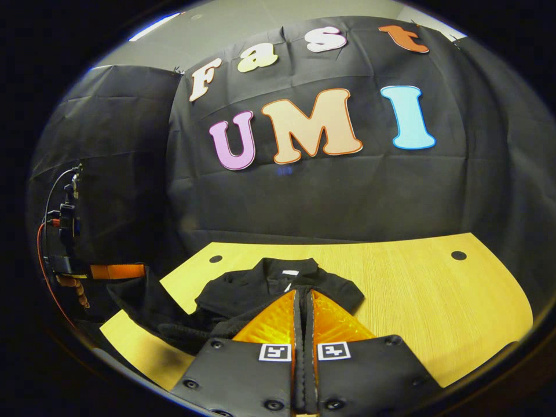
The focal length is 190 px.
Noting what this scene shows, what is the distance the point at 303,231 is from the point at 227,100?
837 mm

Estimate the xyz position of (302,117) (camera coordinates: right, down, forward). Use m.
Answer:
(0.087, -0.413, 0.682)

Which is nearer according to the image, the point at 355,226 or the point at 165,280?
the point at 165,280

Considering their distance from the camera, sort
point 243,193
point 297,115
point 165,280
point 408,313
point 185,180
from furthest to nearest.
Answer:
point 185,180 > point 243,193 > point 297,115 > point 165,280 > point 408,313

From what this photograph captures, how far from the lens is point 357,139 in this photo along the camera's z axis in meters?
0.625

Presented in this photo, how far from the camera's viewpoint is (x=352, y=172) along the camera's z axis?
67.2cm

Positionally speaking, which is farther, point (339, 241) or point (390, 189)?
point (339, 241)

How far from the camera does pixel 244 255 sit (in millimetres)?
704

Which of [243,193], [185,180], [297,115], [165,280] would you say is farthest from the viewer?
[185,180]

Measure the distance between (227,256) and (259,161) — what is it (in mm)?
480

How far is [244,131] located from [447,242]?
974 mm

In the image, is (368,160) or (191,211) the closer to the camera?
(368,160)

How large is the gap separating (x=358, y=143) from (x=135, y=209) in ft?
3.967

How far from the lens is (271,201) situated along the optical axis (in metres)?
0.874

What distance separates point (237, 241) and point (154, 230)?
58.7cm

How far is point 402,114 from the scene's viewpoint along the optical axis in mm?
506

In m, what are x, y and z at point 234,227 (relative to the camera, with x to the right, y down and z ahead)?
(-0.240, 0.111, 1.024)

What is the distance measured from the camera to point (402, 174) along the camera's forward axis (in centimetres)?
57.6

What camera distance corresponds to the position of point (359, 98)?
0.561 meters

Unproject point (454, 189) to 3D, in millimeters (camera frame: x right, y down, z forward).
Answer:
(637, -103, 473)

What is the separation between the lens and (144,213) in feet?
3.191

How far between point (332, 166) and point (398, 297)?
0.564 metres

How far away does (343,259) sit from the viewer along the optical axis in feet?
1.788
